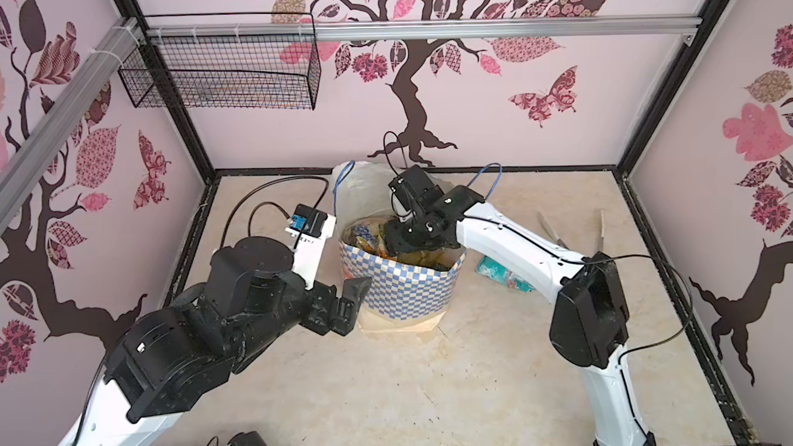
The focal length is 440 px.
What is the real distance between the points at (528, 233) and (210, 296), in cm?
40.6
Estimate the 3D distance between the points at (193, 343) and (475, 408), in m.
0.62
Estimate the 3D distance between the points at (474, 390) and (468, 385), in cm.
1.6
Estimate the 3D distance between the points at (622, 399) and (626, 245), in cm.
56.5
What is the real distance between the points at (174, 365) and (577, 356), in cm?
46.1
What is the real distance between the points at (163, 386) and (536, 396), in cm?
71.2
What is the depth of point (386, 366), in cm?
89.7
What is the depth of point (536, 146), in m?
1.22
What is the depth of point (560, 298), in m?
0.52
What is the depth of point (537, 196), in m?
1.18
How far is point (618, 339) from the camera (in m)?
0.58
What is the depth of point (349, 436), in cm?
81.4
